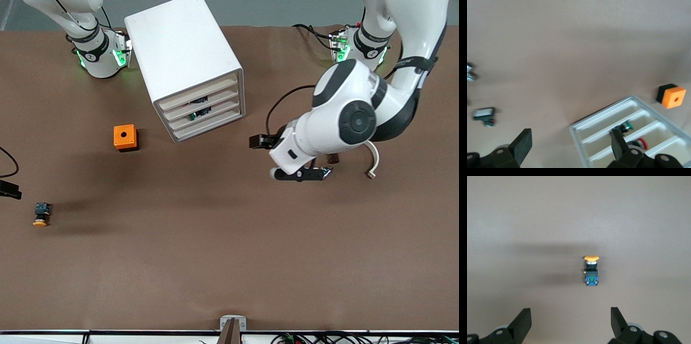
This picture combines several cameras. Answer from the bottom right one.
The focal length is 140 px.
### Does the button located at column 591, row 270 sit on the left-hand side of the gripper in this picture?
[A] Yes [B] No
B

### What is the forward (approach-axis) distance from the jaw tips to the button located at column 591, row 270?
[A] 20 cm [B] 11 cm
A

